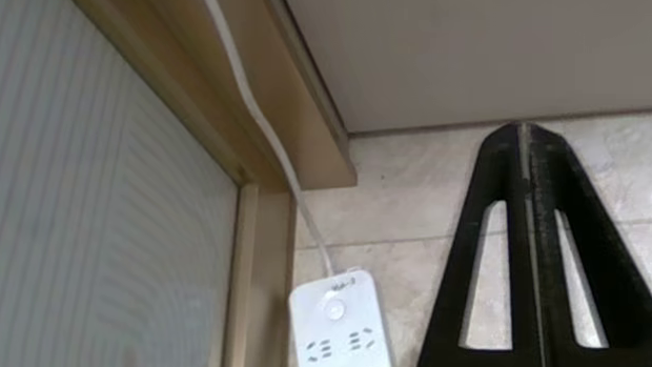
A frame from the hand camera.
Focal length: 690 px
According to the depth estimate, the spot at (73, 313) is 0.414 metres from the camera.
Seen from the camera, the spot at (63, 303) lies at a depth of 0.407 metres.
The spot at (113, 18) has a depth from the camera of 0.454 metres.
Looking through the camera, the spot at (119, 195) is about 0.466 metres away.
